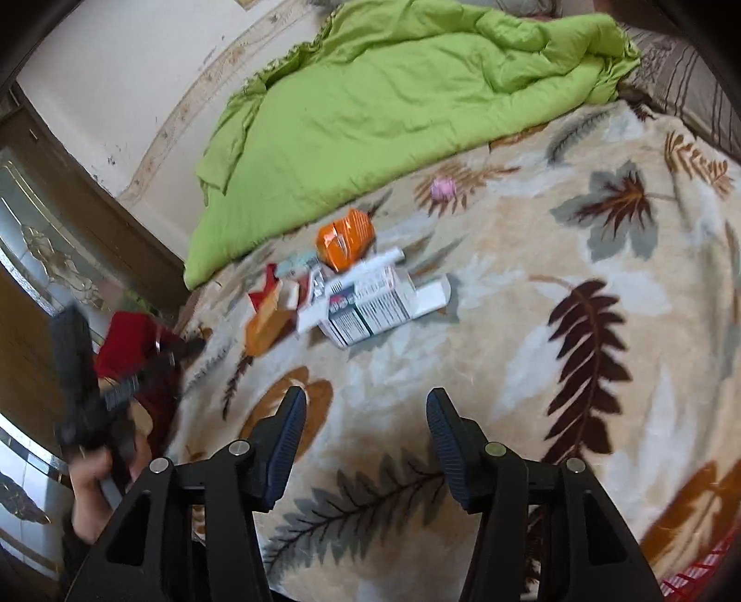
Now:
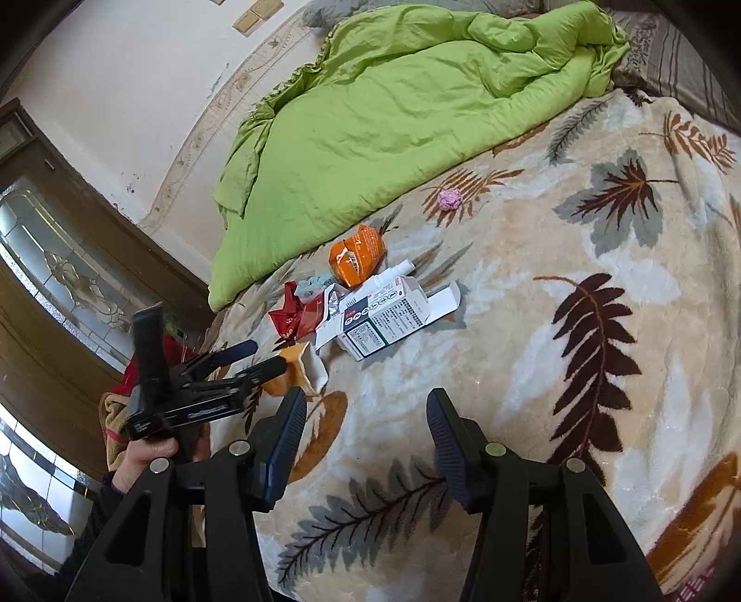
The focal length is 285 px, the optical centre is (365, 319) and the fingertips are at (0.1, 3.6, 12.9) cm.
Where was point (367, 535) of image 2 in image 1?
[357, 529]
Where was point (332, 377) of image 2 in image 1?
[315, 364]
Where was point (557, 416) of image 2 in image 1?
[551, 416]
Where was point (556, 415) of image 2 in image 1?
[550, 416]
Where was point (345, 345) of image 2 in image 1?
[328, 331]
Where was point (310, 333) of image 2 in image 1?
[292, 316]
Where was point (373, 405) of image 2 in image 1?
[361, 396]
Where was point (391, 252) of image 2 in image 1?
[380, 238]
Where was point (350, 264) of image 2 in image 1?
[339, 247]
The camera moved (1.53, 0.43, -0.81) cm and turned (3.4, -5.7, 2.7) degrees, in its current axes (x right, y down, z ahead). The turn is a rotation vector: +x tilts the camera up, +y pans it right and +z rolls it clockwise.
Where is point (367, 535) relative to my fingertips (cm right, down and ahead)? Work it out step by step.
Same point in image 1: (357, 529)
Lens distortion: significant, but it mostly cancels in the depth
With the camera's turn undone = (357, 529) rotated by (-3.4, 5.7, -2.7) degrees = (397, 557)
Parallax in x = 397 - 367 = 30 px
Pixels from centre = 397 - 365 = 32 px
Depth = (focal length × move right - pixels from centre × move ahead) / parallax = (285 × 1.53 - 32 × (-0.81)) / 30 = (436.05 - (-25.92)) / 30 = 461.97 / 30 = 15.4 cm
Right of the camera ≈ 0.1 cm
Down from the camera ≈ 14.8 cm
Offset = (right, down, depth) - fingertips = (0.1, 14.8, 15.4) - (0.1, 3.6, 12.9) = (0.0, 11.2, 2.5) cm
Between the fingers? no
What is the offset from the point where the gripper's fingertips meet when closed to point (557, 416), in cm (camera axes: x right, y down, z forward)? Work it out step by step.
Same point in image 1: (551, 416)
Lens distortion: significant, but it mostly cancels in the depth
With the camera's turn undone = (551, 416) rotated by (-3.4, 5.7, -2.7) degrees = (605, 433)
Parallax in x = 605 - 557 = 48 px
Pixels from centre = 605 - 365 = 240 px
Depth = (focal length × move right - pixels from centre × move ahead) / parallax = (285 × 1.53 - 240 × (-0.81)) / 48 = (436.05 - (-194.4)) / 48 = 630.45 / 48 = 13.1 cm
Right of the camera ≈ 11.2 cm
Down from the camera ≈ 5.6 cm
Offset = (right, down, depth) - fingertips = (11.2, 5.6, 13.1) - (0.1, 3.6, 12.9) = (11.1, 2.0, 0.2) cm
Between the fingers? no
